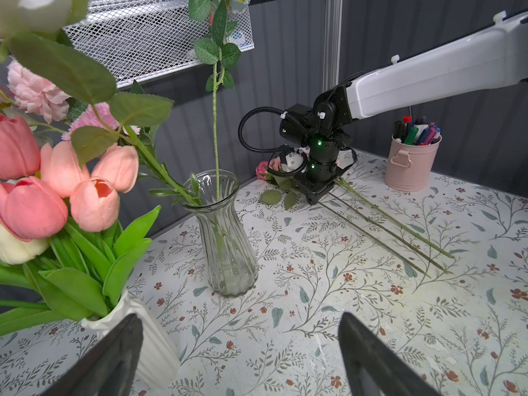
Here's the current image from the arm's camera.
<question>Measure how far the white ribbed ceramic vase seen at (157, 346) is from the gripper's fingertips. In centimetres, please.</question>
<answer>About 26.7 cm.</answer>
